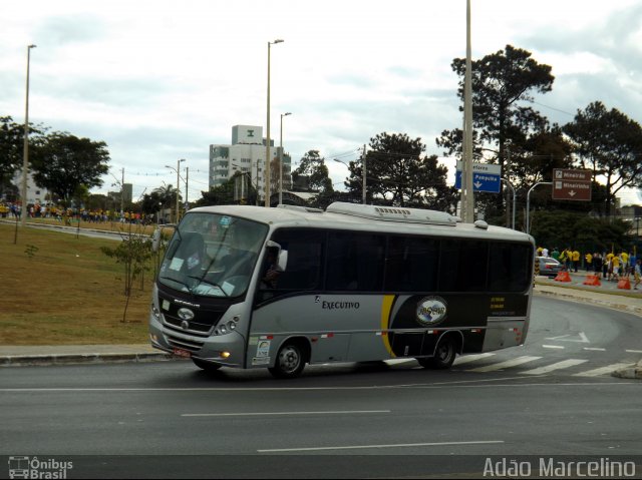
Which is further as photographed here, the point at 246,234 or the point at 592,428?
the point at 246,234

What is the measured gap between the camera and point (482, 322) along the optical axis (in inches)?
795

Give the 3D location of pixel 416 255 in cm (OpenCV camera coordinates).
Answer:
(203, 32, 1875)

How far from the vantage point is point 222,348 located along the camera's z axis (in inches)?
596

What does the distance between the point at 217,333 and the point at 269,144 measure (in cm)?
2998

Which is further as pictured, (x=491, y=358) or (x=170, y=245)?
(x=491, y=358)

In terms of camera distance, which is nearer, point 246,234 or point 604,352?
point 246,234

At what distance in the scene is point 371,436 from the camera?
10555mm

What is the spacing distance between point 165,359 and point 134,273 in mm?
10659

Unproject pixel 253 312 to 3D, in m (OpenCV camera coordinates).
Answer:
(-1.18, 1.26, 15.47)

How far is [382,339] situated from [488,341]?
366 cm

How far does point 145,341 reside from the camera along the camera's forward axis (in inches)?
830

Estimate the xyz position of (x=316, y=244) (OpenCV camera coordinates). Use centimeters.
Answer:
(-9, 8, 1673)

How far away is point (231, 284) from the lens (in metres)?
15.5

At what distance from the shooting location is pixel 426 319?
1889cm

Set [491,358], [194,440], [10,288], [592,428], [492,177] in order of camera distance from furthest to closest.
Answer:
[492,177]
[10,288]
[491,358]
[592,428]
[194,440]

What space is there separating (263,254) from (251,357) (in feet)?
5.97

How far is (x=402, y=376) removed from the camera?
18.2 metres

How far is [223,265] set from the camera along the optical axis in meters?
15.6

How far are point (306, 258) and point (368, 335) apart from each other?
227 cm

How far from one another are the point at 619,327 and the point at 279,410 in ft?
71.1

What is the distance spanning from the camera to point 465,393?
15.6 meters

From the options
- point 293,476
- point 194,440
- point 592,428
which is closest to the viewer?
point 293,476
